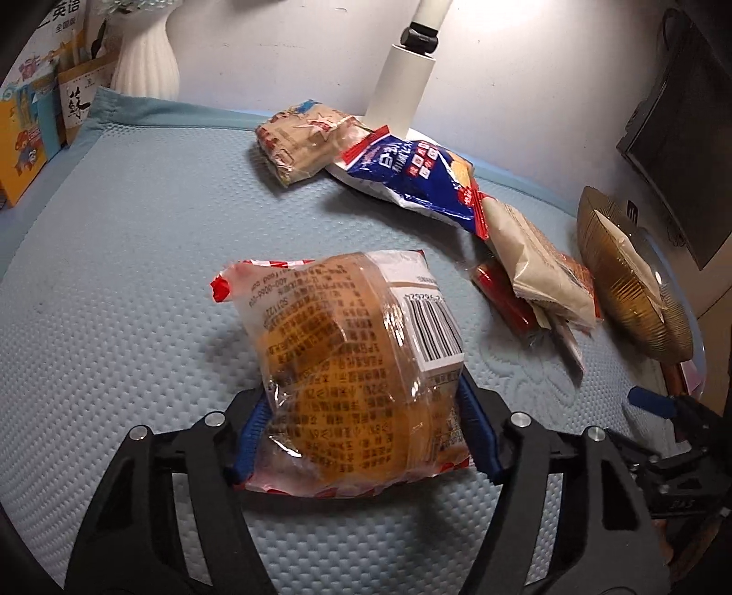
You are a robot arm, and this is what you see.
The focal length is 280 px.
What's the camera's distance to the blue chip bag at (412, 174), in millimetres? approximately 178 mm
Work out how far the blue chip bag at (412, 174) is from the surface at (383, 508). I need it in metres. approximately 0.195 m
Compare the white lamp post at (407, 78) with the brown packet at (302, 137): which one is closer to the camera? the brown packet
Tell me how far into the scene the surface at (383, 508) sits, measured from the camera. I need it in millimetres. approximately 99 mm
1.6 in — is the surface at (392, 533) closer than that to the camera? no
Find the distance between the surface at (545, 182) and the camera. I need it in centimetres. approximately 39.8 cm
